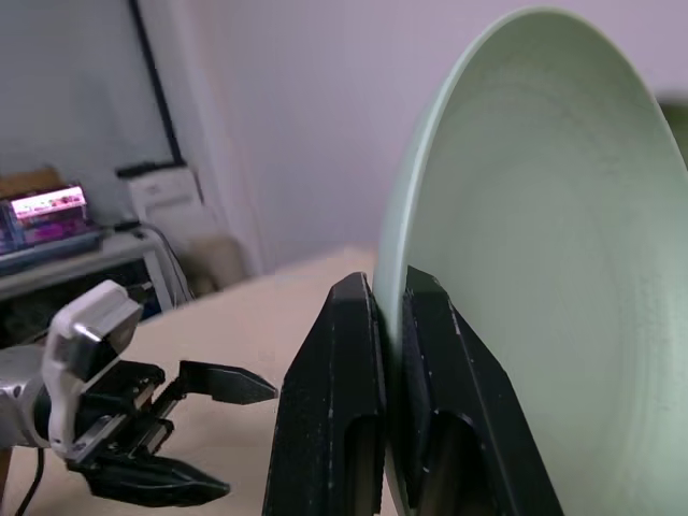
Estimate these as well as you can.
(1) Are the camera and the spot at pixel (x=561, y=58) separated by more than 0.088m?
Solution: yes
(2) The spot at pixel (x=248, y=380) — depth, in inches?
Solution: 12.2in
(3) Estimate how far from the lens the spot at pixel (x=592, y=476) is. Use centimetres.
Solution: 14.7cm
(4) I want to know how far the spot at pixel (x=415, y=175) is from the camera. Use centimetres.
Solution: 8.0cm
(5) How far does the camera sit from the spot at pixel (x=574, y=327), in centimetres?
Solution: 15.8cm
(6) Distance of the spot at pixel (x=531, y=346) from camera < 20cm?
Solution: yes
